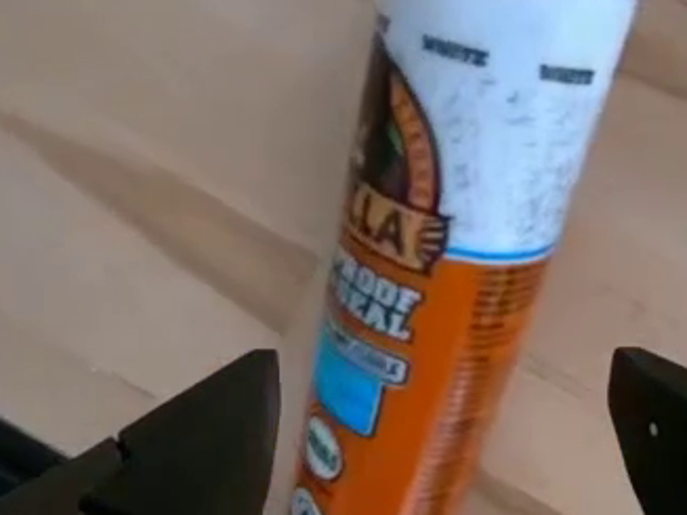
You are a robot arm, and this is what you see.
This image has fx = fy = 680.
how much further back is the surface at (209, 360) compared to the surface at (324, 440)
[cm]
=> 6.7 centimeters
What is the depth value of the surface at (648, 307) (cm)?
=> 18.0 centimeters
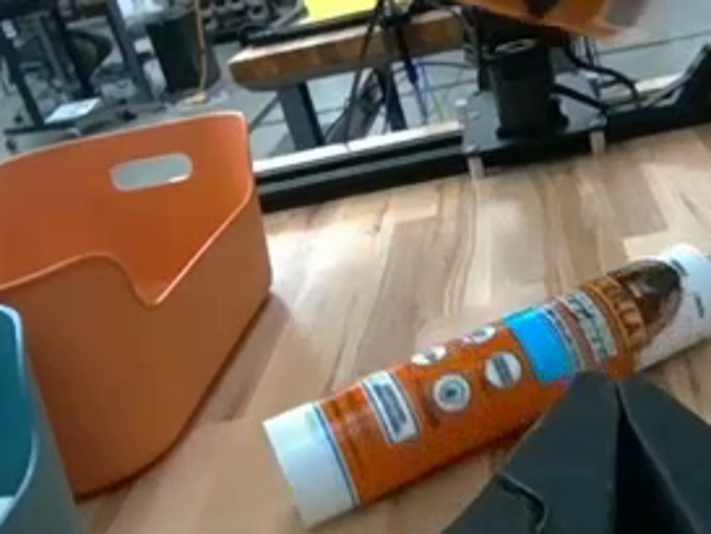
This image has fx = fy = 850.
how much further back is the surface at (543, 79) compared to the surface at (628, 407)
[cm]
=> 62.5 centimeters
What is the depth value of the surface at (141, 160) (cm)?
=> 66.3 centimeters
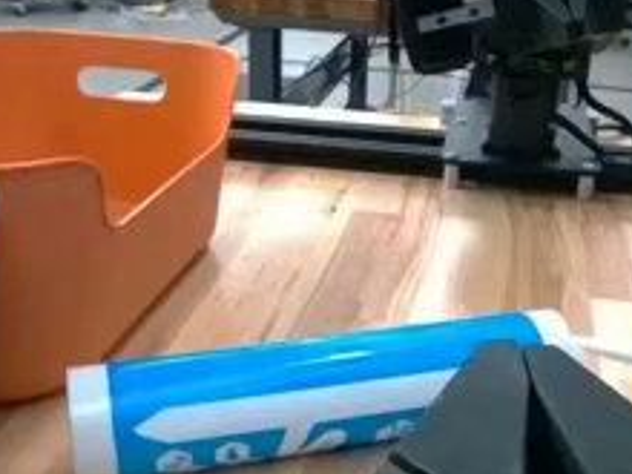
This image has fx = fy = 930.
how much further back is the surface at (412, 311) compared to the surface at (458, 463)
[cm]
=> 48.1 centimeters
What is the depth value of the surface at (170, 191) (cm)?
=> 52.0 centimeters
